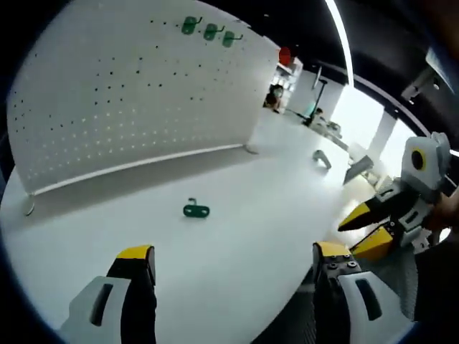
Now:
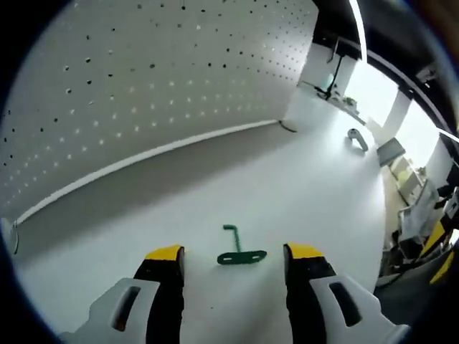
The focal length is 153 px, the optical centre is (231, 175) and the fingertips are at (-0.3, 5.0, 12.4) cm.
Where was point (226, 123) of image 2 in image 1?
[195, 146]
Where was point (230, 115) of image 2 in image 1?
[199, 139]
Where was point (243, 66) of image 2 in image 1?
[212, 100]
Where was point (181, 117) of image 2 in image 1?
[160, 139]
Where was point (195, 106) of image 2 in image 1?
[170, 131]
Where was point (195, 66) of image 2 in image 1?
[172, 101]
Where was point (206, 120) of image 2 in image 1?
[181, 140]
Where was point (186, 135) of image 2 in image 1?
[162, 153]
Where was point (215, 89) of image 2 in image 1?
[187, 119]
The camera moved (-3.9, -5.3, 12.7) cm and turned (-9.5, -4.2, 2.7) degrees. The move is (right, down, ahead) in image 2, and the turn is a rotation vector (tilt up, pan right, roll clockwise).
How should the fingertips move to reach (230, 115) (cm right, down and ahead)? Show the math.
Match in image 1: (199, 139)
Lens distortion: too large to triangulate
Estimated depth: about 26.3 cm
Right of the camera: about -0.2 cm
Down from the camera: about -10.8 cm
Offset = (right, down, depth) - fingertips = (-0.2, -10.8, 26.3) - (-0.3, 5.0, 12.4) = (0.1, -15.8, 13.9) cm
Between the fingers? no
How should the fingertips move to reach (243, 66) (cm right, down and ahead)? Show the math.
Match in image 1: (212, 100)
Lens distortion: too large to triangulate
Estimated depth: about 19.9 cm
Right of the camera: about 1.9 cm
Down from the camera: about -17.5 cm
Offset = (right, down, depth) - fingertips = (1.9, -17.5, 19.9) - (-0.3, 5.0, 12.4) = (2.2, -22.5, 7.5) cm
Between the fingers? no
